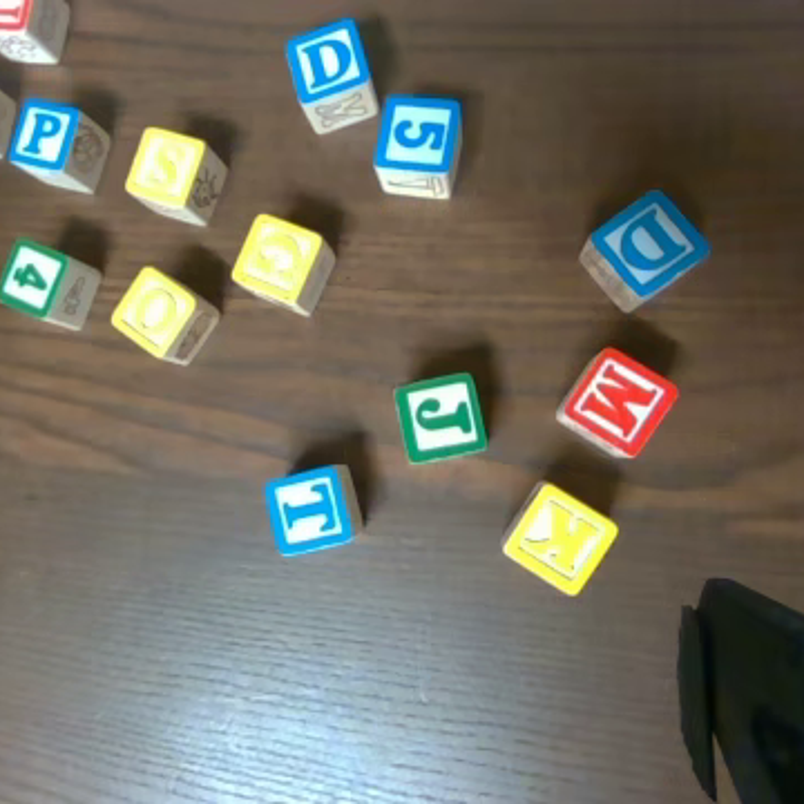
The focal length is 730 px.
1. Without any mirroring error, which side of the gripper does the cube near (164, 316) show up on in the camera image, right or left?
Left
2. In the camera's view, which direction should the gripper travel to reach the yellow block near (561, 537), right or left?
Right
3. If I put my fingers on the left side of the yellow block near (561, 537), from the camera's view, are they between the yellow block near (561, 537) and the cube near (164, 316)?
Yes
